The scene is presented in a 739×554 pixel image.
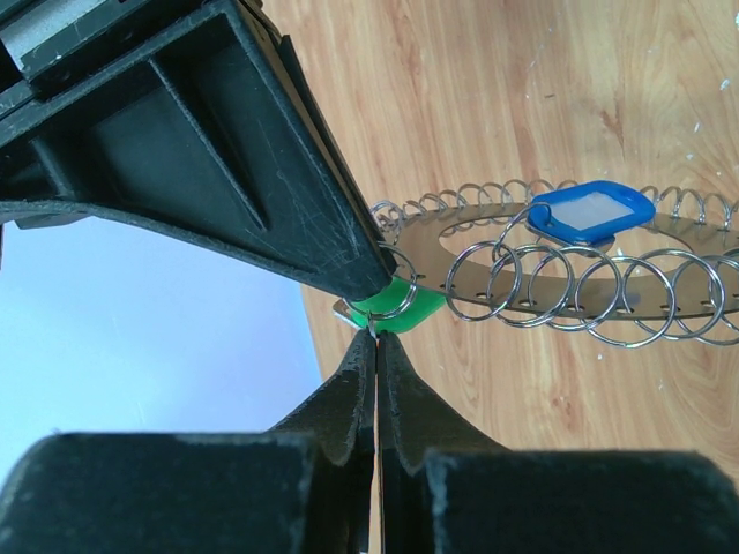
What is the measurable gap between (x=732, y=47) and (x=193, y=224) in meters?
0.24

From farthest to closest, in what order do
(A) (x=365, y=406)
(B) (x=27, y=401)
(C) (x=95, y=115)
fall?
(B) (x=27, y=401) > (C) (x=95, y=115) > (A) (x=365, y=406)

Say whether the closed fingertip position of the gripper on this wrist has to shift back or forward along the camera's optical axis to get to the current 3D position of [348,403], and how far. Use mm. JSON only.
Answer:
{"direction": "back", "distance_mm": 59}

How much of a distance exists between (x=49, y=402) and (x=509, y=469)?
2.255ft

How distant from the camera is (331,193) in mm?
130

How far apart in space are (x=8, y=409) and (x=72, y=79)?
597 millimetres

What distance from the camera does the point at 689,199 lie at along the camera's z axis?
9.78 inches

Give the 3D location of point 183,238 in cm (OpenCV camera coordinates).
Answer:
(-4.9, -1.0, 13.2)

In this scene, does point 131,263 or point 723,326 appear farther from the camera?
point 131,263

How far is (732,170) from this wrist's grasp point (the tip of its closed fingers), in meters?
0.20

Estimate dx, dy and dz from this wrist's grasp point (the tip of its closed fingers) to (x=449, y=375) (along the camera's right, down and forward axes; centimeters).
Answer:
(7.2, 7.3, 31.2)

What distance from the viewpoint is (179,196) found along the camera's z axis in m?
0.13

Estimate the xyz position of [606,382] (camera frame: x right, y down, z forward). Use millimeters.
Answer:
(154, 68, 317)

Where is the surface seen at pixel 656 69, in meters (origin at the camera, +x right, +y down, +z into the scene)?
(0.146, -0.105, 0.248)

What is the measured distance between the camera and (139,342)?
63.5cm

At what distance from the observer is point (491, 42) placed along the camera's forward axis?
33.1 cm

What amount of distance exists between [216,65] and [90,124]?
0.04 meters

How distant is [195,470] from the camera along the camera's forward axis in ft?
0.11

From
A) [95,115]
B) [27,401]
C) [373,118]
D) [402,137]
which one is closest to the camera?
[95,115]

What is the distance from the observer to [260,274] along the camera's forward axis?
0.71 meters

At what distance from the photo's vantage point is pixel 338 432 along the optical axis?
2.99 inches

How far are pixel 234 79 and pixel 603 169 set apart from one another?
9.14 inches

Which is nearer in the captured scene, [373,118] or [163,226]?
[163,226]

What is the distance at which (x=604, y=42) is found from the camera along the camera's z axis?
0.27m

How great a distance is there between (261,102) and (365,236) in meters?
0.04

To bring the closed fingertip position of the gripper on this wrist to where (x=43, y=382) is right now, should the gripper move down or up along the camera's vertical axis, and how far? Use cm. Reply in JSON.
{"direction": "down", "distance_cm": 10.4}

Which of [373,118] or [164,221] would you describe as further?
[373,118]
